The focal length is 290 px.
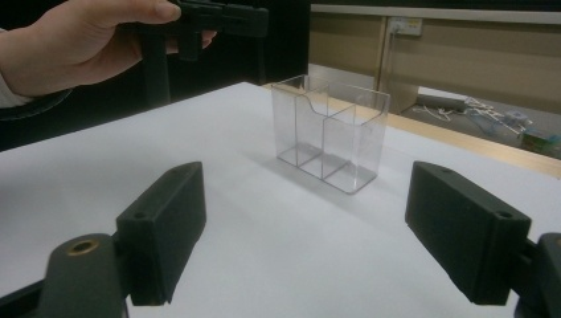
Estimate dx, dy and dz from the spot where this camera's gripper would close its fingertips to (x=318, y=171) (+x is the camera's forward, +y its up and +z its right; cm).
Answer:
(23.2, -0.9, 3.7)

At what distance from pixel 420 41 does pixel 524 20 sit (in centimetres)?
42.5

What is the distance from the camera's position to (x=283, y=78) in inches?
52.75

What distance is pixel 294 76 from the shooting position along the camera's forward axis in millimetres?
1401

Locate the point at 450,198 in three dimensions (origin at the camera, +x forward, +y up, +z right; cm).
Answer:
(8.2, -1.1, 4.9)

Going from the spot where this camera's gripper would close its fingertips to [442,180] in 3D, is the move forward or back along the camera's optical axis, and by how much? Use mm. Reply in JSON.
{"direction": "back", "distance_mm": 27}

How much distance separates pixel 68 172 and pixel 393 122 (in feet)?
1.69

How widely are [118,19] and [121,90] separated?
1.841 ft

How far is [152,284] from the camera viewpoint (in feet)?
0.21

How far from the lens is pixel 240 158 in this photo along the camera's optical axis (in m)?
0.40

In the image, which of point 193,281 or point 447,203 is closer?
point 447,203

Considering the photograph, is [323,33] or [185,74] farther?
[323,33]

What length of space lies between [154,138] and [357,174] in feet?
1.06

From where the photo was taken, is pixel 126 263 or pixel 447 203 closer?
pixel 126 263

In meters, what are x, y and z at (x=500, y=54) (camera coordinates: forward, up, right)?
(1.293, 0.471, 1.002)

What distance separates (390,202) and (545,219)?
0.14 meters

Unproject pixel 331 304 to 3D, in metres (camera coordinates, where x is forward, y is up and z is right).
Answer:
(0.216, -0.109, 0.039)

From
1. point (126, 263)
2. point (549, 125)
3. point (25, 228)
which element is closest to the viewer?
point (126, 263)

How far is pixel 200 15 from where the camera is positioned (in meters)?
0.25

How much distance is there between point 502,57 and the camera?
1.29 m

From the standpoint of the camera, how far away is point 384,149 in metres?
0.41

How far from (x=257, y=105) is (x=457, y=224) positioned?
0.51 m

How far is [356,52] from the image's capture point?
69.20 inches

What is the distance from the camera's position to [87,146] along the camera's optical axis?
44.1 cm

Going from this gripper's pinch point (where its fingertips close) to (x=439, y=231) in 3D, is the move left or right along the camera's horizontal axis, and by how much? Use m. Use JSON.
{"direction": "right", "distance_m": 0.040}

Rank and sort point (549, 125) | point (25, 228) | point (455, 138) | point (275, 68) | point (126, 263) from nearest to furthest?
point (126, 263)
point (25, 228)
point (455, 138)
point (275, 68)
point (549, 125)

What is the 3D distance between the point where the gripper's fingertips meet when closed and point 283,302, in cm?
14.8
